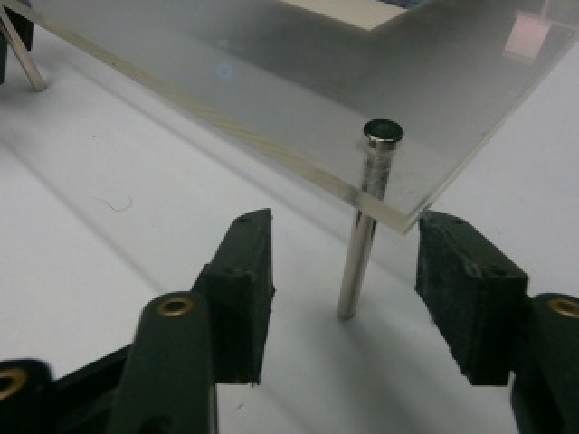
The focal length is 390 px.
Between point (241, 340) and point (91, 340), the object deeper in the scene is point (91, 340).
The Euclidean distance from point (232, 400) to point (190, 261) measures 52 mm.
From the lens, point (216, 226) is about 153 mm away.
The estimated depth of point (449, 190) from the camera is 148 mm.
